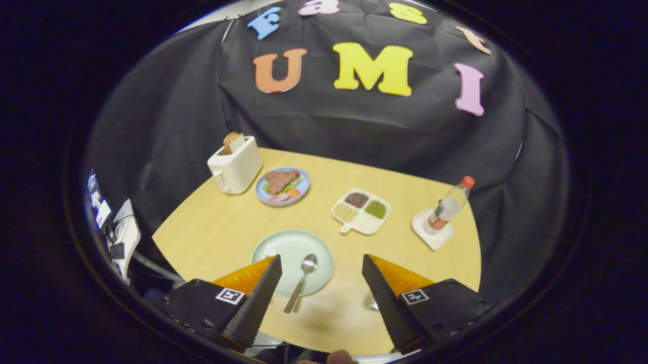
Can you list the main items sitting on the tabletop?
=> Toaster, plates, food, spoon, divided tray, bottle
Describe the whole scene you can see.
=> Your two gripper fingers reach over a light wooden table set with a white toaster, a plate of food, a divided tray, a bottle and a pale green plate with a spoon on it. Behind the table hangs a black cloth with colourful letters on it, including a large yellow M.
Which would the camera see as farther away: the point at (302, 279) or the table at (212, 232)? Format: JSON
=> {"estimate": "table"}
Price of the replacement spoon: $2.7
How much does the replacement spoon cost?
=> $2.7
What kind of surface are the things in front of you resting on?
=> They are resting on a light wood-coloured table.
